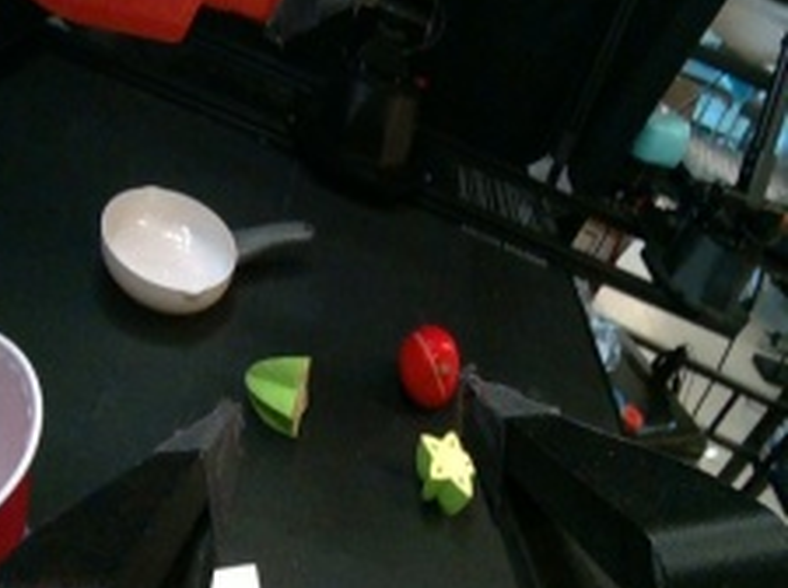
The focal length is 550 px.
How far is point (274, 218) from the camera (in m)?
0.631
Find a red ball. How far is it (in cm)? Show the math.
Position in the image: (429, 358)
Opposite edges: (401, 367), (457, 367)
Size in the image = 457 - 401 = 56 px
Physical size ≈ 5.0 cm
Depth = focal length · physical size / size in the image = 550 · 5.0 / 56 = 49.1 cm
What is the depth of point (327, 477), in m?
0.434
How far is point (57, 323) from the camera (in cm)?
44.0
